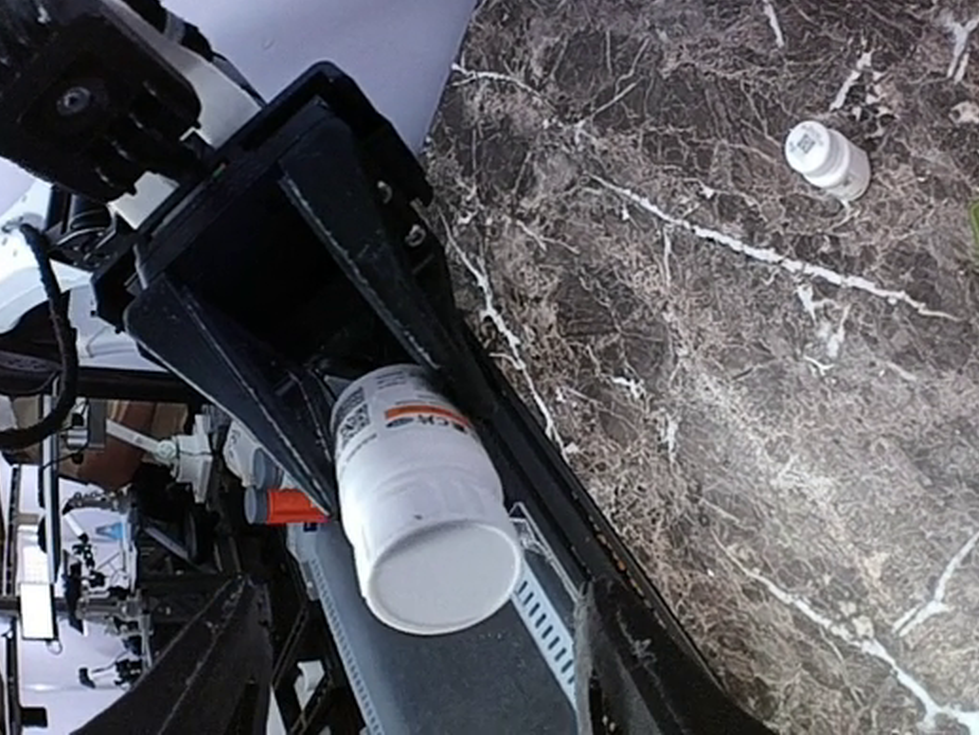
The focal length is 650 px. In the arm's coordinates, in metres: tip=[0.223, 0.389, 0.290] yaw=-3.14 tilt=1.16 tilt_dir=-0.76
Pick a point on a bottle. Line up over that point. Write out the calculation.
Bottle: at (830, 161)
Where the gripper would land: (526, 593)
Gap right in the picture ≈ -0.017 m (measured parallel to the ground, though from here the point appears right of the landing spot)
Gap up in the picture ≈ 0.144 m
Picture right, in the arm's axes = (cos(yaw), sin(yaw)) = (cos(-3.14), sin(-3.14)) = (-1.000, -0.002)
Picture up, in the arm's axes = (-sin(yaw), cos(yaw)) = (0.002, -1.000)
Move = gap right × picture right + gap up × picture up = -0.017 × (-1.000, -0.002) + 0.144 × (0.002, -1.000) = (0.017, -0.144) m
Goal = tip + move = (0.223, 0.389) + (0.017, -0.144) = (0.240, 0.245) m
Distance to move = √(0.017² + (-0.144)²) = 0.145 m
Already lined up (within 0.02 m)? 0.145 ≥ 0.02, so no
